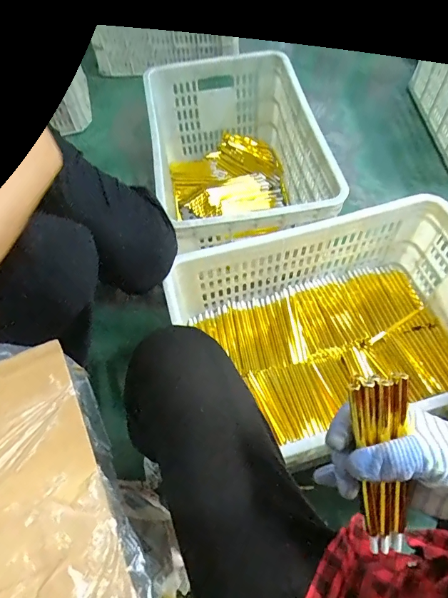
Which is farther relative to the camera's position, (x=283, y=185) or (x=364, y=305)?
(x=283, y=185)

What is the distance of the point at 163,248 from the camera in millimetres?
594

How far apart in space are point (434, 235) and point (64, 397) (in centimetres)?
69.5

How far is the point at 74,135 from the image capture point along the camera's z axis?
1.220 metres

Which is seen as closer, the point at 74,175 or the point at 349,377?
the point at 74,175

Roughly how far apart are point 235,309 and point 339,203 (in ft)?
0.936

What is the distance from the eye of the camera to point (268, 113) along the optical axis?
3.582 feet

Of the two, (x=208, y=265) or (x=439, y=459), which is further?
(x=208, y=265)

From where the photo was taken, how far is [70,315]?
0.588 metres

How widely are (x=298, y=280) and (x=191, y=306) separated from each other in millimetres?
225

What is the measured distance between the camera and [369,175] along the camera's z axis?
112.1 cm

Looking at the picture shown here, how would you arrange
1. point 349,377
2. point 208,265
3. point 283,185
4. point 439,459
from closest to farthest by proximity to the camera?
point 439,459
point 208,265
point 349,377
point 283,185

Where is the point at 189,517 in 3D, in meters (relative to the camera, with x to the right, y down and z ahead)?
(-0.034, 0.213, 0.390)

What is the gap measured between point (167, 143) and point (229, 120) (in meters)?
0.180

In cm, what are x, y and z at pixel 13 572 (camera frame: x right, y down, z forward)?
(-18.7, 24.3, 35.5)

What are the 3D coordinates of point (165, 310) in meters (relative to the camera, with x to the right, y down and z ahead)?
(-0.090, 0.018, 0.619)

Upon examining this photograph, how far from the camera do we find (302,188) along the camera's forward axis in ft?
3.059

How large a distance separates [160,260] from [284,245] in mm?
232

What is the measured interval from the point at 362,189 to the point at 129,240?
30.38 inches

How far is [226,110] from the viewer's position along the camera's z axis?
3.460 ft

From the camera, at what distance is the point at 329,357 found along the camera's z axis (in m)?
0.781

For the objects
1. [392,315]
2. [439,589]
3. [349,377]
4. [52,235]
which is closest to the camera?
[439,589]

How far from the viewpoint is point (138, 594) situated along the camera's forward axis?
0.354 metres
